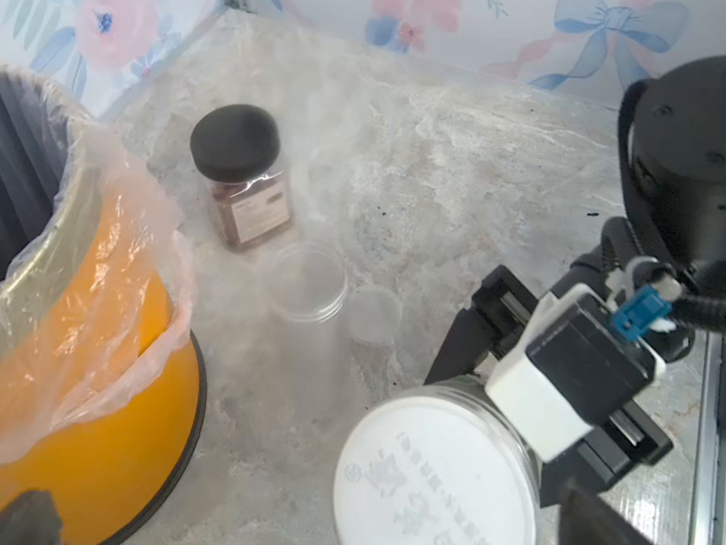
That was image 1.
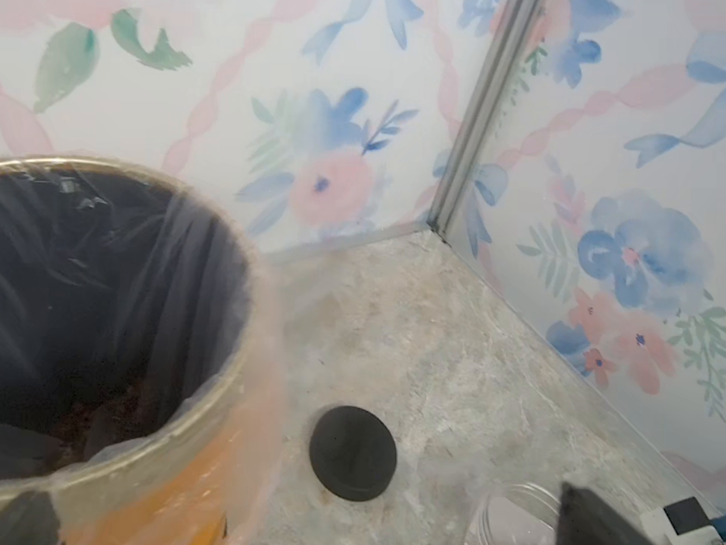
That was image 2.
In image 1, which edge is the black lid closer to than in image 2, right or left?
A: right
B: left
B

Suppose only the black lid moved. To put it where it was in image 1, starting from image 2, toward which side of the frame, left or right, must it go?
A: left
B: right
A

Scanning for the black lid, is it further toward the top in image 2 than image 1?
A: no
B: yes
A

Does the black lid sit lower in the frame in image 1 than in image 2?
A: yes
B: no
B

